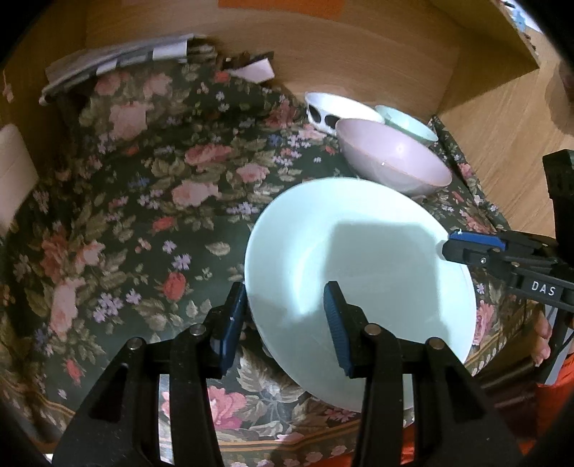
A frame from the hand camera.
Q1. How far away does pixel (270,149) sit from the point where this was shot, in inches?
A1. 10.6 in

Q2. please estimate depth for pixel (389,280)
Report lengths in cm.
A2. 16.0 cm

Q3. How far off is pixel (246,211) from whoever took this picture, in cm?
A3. 19.8 cm

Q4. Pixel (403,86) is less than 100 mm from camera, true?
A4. no

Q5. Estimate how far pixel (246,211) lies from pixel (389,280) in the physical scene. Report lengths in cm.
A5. 13.7 cm

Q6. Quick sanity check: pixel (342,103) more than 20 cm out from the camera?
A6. yes

